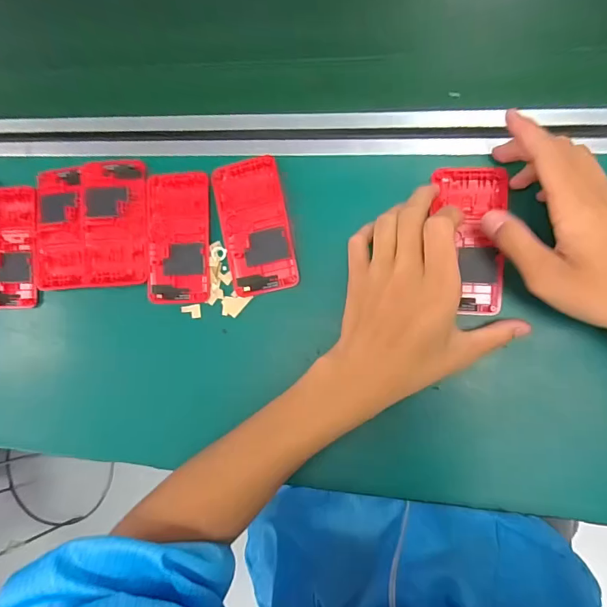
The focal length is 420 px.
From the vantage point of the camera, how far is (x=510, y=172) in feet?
1.105

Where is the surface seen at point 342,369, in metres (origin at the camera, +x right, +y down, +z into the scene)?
(0.031, 0.050, 0.310)

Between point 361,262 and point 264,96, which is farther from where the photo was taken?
point 264,96

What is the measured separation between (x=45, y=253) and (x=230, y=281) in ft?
0.649

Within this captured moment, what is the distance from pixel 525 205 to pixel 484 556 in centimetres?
32.0

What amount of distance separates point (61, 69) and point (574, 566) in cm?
157.8

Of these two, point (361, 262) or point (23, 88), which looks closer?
point (361, 262)

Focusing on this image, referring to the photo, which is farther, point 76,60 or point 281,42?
point 76,60

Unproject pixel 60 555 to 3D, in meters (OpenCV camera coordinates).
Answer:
(-0.151, 0.158, 0.266)

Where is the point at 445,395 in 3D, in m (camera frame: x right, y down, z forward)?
(0.123, 0.079, 0.347)

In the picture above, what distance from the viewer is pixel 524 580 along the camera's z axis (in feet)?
1.153

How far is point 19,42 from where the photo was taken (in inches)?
49.86

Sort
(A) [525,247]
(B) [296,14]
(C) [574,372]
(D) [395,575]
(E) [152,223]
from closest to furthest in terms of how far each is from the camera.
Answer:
(A) [525,247] → (C) [574,372] → (D) [395,575] → (E) [152,223] → (B) [296,14]

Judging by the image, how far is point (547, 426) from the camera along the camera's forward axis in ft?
1.107

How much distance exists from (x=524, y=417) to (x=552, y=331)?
79 millimetres

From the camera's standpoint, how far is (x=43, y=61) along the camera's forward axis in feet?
4.318

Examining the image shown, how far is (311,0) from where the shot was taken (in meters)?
1.056

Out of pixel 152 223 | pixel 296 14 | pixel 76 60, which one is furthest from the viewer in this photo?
pixel 76 60

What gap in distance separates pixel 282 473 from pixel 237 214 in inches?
9.08

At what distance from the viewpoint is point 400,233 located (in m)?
0.312

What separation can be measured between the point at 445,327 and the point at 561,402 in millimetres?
135

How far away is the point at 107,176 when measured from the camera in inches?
16.86

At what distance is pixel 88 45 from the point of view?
1.146 meters
